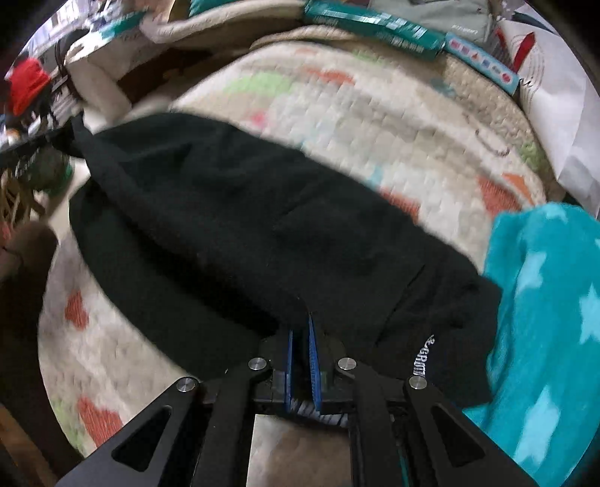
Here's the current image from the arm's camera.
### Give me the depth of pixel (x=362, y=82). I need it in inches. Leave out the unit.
10.7

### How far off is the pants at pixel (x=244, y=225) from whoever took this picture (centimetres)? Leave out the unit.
15.6

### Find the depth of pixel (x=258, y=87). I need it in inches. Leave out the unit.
10.1

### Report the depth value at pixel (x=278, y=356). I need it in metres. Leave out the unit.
0.081

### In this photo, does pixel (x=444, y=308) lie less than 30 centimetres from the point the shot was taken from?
Yes.

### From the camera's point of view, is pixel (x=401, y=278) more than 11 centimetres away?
Yes.

